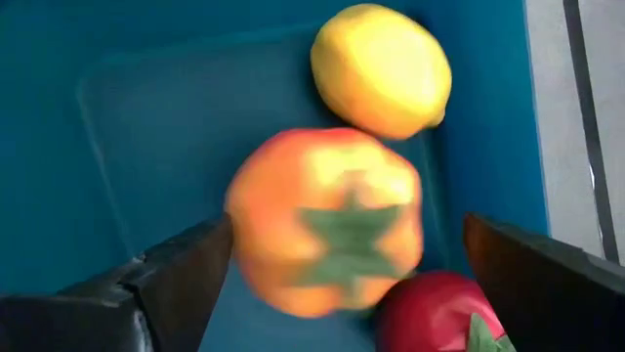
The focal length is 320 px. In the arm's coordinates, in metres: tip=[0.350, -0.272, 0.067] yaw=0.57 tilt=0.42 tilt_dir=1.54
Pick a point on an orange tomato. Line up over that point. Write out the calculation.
Orange tomato: at (327, 220)
Spot straight below the gripper: (339, 229)
Error right in the image ≈ -0.004 m
Error up in the image ≈ 0.004 m
Image right, in the arm's axes = (cos(yaw), sin(yaw)) = (cos(0.57), sin(0.57)) = (0.842, 0.540)
Image up, in the arm's axes = (-sin(yaw), cos(yaw)) = (-0.540, 0.842)
Move = error right × image right + error up × image up = -0.004 × (0.842, 0.540) + 0.004 × (-0.540, 0.842) = (-0.006, 0.001) m
New position = tip + move = (0.350, -0.272) + (-0.006, 0.001) = (0.344, -0.271) m
Length of the move = √((-0.006)² + 0.001²) = 0.006 m
Lined up to begin with (within 0.02 m)? 0.006 < 0.02, so yes
